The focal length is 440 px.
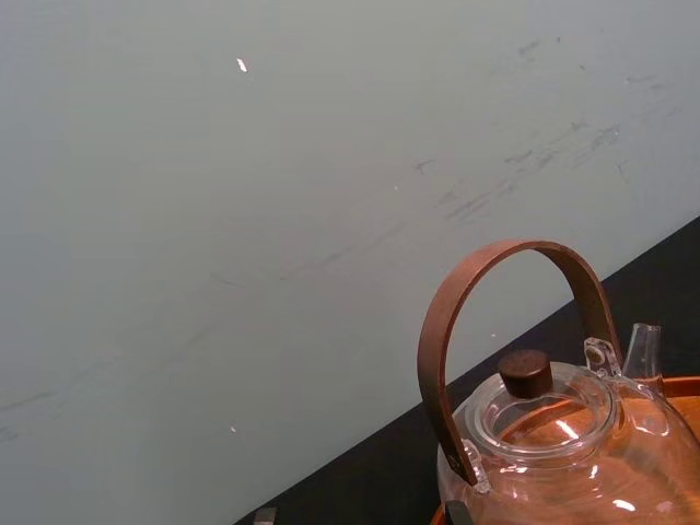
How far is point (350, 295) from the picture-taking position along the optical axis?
0.423 m

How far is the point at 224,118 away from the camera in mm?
366

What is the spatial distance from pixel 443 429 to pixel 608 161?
1.346ft

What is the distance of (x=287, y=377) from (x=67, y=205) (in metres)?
0.242

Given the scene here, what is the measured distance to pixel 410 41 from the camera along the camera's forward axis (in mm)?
395

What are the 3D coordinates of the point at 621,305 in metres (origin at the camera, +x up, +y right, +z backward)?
(-0.041, 0.255, -0.409)

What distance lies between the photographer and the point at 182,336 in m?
0.389

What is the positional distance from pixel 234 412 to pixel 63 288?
0.186 meters

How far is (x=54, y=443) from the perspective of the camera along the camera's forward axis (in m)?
0.378

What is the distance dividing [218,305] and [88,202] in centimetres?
13.5

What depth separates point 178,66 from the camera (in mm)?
350

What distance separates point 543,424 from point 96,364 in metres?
0.355

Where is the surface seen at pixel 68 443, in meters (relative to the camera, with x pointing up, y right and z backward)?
(-0.160, -0.253, -0.381)

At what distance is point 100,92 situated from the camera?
1.114 feet

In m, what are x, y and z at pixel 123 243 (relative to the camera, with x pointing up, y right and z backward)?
(0.016, -0.194, -0.363)

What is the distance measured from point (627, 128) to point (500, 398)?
39.4 cm

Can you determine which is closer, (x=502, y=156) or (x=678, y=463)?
(x=678, y=463)

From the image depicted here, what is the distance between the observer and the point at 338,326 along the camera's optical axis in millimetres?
426

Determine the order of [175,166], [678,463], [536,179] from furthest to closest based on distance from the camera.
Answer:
1. [536,179]
2. [175,166]
3. [678,463]

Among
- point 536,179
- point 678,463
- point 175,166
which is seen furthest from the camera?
point 536,179

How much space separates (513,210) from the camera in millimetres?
457

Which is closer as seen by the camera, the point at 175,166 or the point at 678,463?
the point at 678,463
